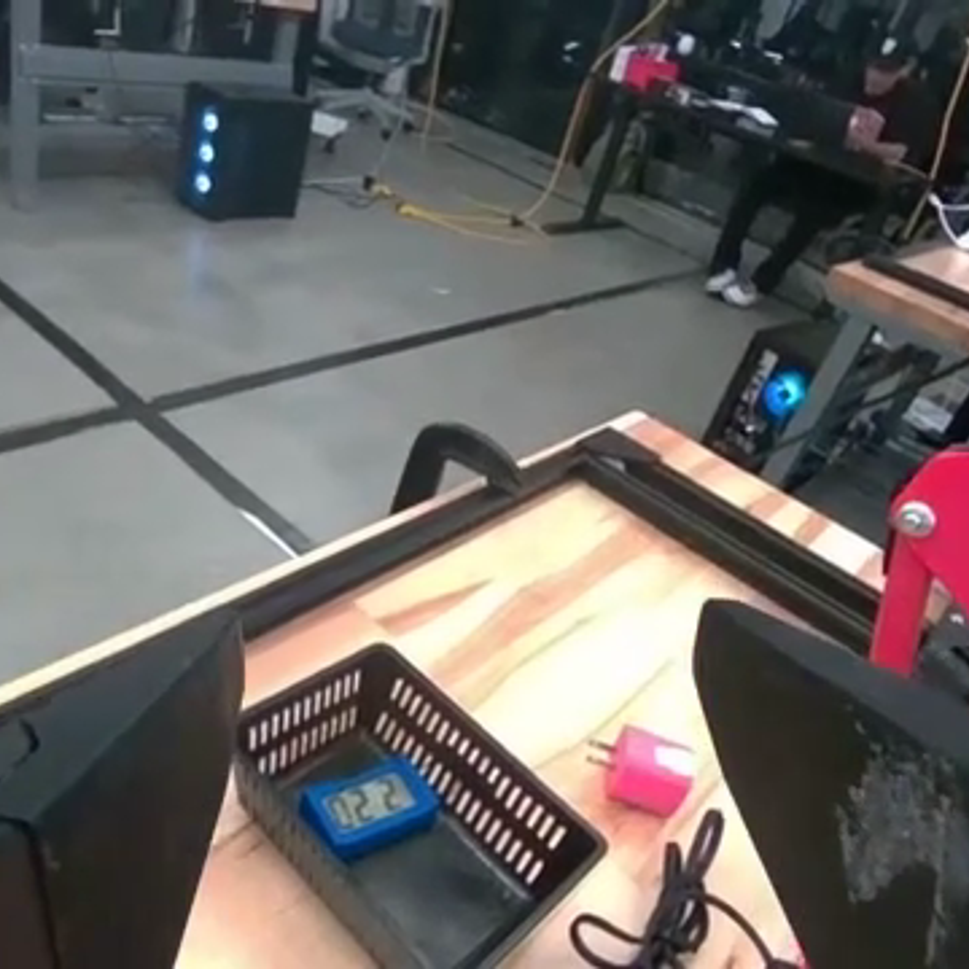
**Question:** Locate the black basket with one point.
**Answer:** (464,894)

